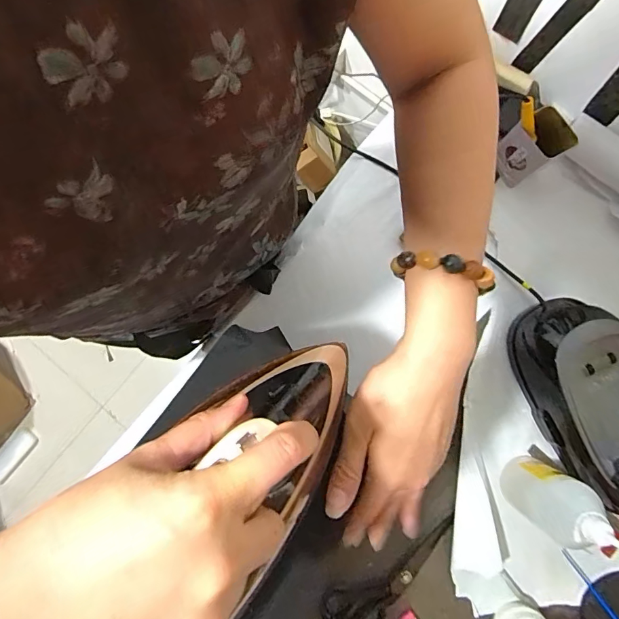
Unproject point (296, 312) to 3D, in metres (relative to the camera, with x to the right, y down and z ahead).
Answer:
(-0.023, 0.000, 0.705)

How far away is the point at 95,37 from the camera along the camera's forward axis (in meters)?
0.15

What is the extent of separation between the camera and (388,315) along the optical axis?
0.66 m

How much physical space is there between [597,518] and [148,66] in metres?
0.60

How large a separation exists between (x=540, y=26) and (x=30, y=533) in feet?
2.63

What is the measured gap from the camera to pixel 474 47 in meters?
0.28

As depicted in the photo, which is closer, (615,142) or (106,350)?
(615,142)

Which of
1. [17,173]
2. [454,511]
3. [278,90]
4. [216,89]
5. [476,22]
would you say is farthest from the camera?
[454,511]

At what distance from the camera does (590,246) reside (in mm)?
690

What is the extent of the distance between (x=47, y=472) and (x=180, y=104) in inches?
57.00

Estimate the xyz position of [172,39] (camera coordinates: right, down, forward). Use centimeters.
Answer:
(-6.0, -11.9, 17.6)

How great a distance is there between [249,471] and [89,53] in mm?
180

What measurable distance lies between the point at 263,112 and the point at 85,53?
9.7 centimetres

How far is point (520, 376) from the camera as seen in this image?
66.8cm

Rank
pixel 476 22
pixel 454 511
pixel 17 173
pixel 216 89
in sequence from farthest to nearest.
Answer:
pixel 454 511 > pixel 476 22 > pixel 216 89 > pixel 17 173

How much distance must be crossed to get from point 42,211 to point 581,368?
2.097 feet

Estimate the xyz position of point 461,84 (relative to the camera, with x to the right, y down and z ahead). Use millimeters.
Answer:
(105, -157, 285)

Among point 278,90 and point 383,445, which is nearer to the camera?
point 278,90

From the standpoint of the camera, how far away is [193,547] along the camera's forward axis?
0.17 m

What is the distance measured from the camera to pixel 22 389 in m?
1.35

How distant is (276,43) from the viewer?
0.22m

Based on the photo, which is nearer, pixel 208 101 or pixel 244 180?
pixel 208 101

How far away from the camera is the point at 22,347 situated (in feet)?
4.48
